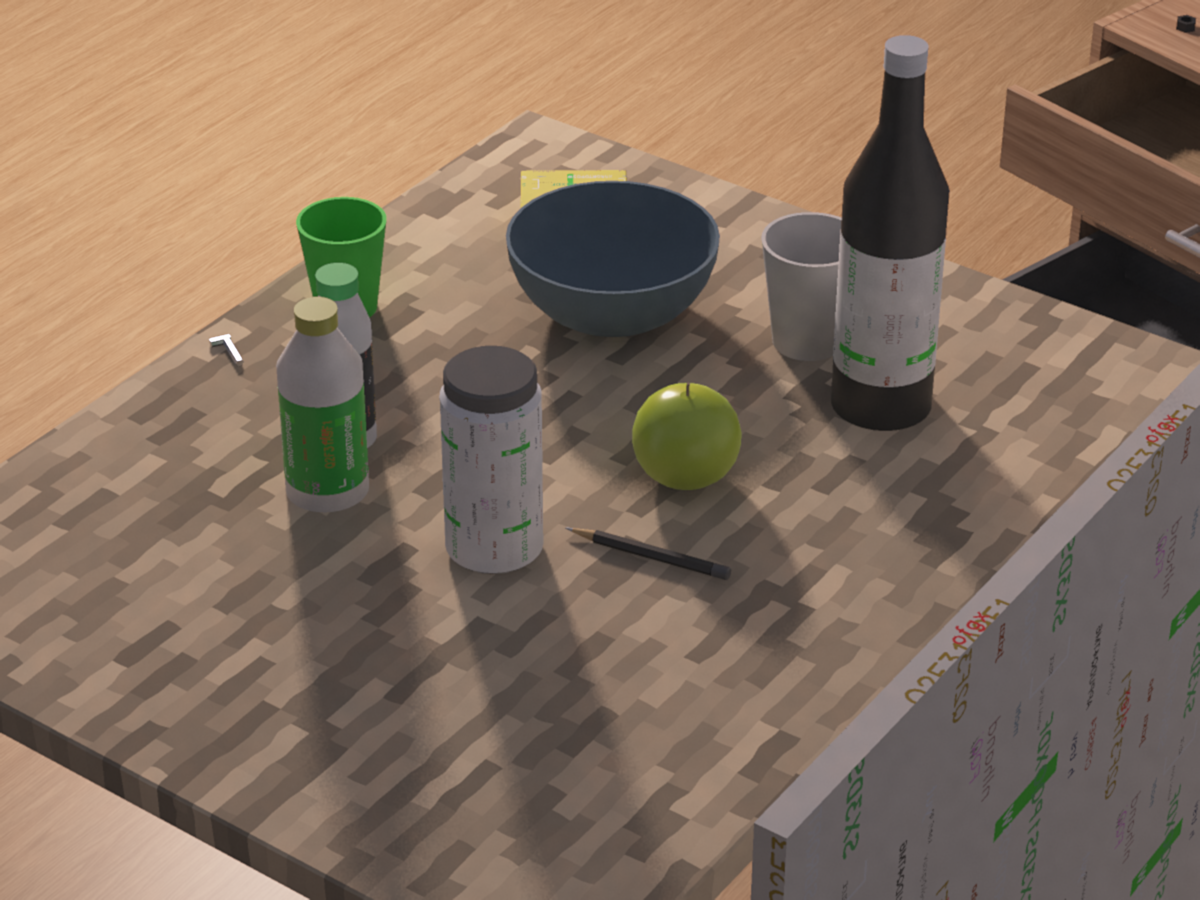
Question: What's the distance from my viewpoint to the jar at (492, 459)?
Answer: 1.96 meters

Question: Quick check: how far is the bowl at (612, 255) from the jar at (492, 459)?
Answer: 0.41 meters

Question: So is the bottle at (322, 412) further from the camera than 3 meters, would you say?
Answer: No

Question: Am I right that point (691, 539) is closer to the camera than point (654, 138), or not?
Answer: Yes

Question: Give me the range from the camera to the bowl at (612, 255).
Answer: 2.33 meters

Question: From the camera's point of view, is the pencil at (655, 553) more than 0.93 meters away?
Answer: Yes

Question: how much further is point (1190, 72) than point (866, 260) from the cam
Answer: 0.87 meters

